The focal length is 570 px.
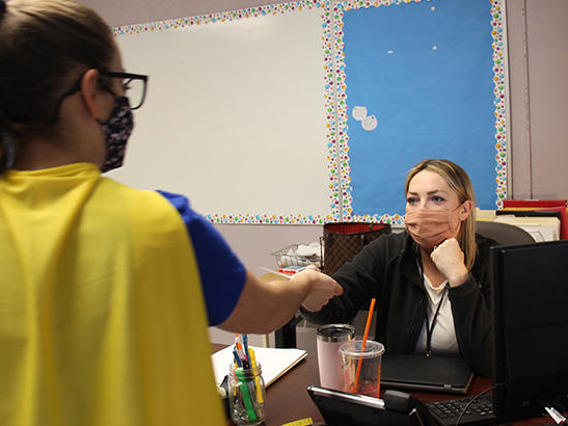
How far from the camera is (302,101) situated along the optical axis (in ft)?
11.4

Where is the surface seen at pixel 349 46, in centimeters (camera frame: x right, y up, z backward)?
(38, 97, -331)

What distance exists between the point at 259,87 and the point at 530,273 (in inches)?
110

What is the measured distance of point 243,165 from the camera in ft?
12.2

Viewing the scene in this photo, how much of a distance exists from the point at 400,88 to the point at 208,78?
4.24 ft

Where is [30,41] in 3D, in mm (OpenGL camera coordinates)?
(-363, 247, -840)

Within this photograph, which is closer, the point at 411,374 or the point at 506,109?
the point at 411,374

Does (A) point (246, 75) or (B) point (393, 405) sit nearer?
(B) point (393, 405)

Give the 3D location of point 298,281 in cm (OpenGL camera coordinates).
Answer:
(3, -14, -123)

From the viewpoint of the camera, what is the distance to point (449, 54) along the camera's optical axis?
3.07 m

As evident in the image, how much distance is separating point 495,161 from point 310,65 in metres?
1.22

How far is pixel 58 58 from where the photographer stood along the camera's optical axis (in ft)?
2.81

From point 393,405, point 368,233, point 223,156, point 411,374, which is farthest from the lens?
point 223,156

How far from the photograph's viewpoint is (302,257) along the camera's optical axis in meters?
3.24

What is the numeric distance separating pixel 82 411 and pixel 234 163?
9.92ft

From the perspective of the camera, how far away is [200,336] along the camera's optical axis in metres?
0.86

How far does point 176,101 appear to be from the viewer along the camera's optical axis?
3894 mm

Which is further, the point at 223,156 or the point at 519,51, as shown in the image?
the point at 223,156

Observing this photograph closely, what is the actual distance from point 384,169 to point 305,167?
50 cm

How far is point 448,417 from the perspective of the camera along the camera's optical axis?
1241 millimetres

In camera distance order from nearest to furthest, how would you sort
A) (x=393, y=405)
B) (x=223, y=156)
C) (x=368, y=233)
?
(x=393, y=405)
(x=368, y=233)
(x=223, y=156)

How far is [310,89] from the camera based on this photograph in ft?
11.3

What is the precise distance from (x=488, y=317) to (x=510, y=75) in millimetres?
1785
